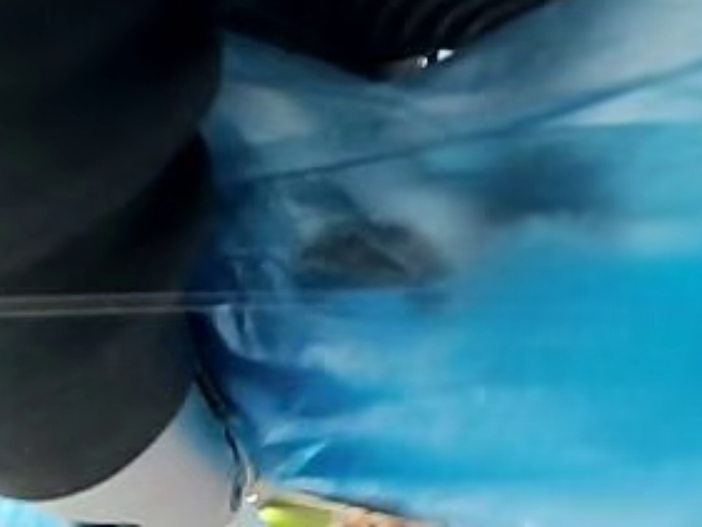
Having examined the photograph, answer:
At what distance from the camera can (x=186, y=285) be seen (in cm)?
8.8

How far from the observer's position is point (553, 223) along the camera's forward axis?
0.082 m

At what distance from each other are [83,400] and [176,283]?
0.017 metres

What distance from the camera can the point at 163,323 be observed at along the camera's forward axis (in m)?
0.086

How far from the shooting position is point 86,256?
0.077 metres

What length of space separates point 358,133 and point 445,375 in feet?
0.099

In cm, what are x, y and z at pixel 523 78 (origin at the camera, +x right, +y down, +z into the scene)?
(1.8, -1.9, 8.1)

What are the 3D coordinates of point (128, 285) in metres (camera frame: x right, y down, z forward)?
(-0.025, 0.003, 0.082)

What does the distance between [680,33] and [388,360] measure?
0.150 ft

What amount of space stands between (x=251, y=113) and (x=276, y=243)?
15 mm

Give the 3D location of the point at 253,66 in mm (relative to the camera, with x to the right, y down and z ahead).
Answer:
(-14, -28, 109)

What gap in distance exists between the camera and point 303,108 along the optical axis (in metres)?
0.085

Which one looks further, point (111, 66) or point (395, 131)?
point (395, 131)

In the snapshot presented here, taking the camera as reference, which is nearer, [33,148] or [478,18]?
[33,148]

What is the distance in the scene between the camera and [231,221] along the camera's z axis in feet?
0.290

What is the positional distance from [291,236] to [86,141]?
0.030m

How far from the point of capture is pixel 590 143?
8.0 cm

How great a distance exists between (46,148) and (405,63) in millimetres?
43

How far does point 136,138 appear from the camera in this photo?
0.065 metres

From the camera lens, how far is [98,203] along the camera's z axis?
2.62 inches
